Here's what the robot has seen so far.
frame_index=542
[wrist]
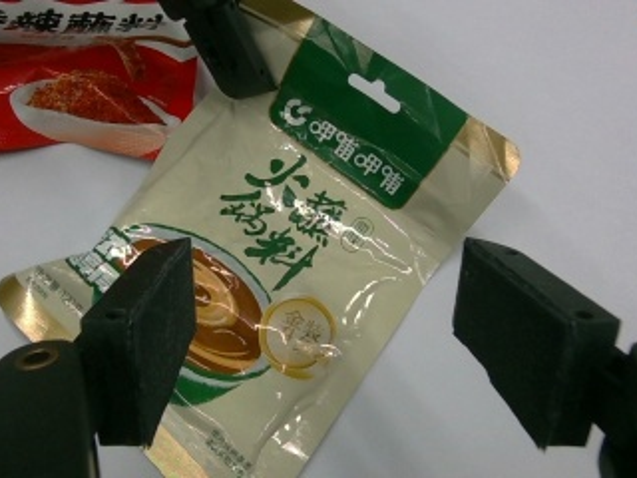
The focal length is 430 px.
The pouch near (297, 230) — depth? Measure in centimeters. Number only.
17.7
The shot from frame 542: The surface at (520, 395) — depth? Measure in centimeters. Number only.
8.2
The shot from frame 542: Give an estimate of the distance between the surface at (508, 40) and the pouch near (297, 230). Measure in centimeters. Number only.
20.1
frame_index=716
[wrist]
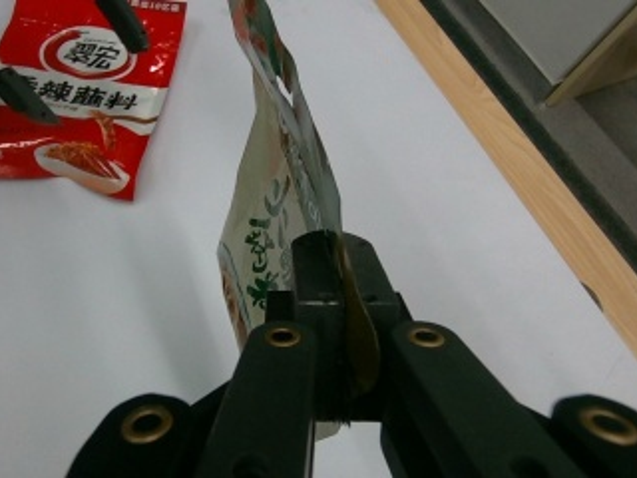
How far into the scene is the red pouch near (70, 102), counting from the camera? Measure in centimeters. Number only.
35.3
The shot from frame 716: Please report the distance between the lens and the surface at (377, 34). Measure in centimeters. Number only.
49.5
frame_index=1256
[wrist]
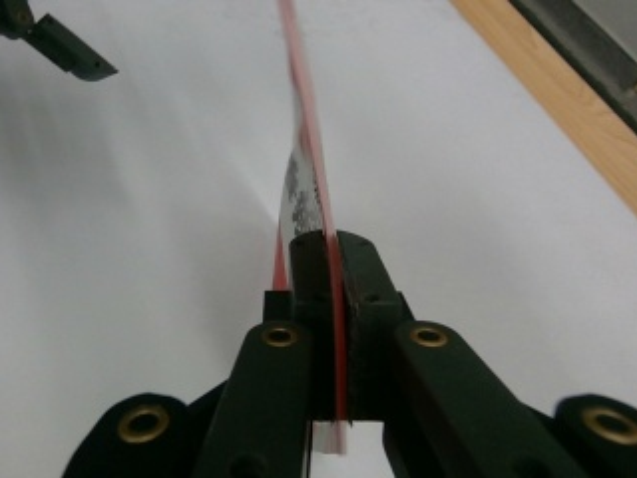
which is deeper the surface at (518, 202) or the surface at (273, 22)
surface at (273, 22)
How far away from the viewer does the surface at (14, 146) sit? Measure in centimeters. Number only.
31.8
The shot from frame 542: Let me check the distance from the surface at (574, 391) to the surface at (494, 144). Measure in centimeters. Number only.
13.1
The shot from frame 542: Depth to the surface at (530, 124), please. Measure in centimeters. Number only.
24.0
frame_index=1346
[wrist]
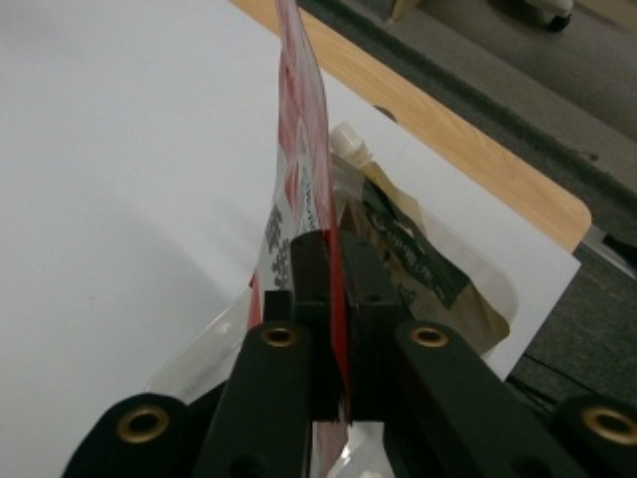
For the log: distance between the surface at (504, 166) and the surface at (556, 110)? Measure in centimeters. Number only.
120.2
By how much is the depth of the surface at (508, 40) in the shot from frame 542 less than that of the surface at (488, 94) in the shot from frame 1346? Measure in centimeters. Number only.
120.3
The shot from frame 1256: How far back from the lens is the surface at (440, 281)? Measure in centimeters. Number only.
31.2
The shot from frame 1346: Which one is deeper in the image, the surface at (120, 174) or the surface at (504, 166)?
surface at (504, 166)
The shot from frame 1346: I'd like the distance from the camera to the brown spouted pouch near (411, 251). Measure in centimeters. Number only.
23.3
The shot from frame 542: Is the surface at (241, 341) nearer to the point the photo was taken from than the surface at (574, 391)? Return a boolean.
false
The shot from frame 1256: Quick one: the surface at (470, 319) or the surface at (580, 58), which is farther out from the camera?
surface at (580, 58)
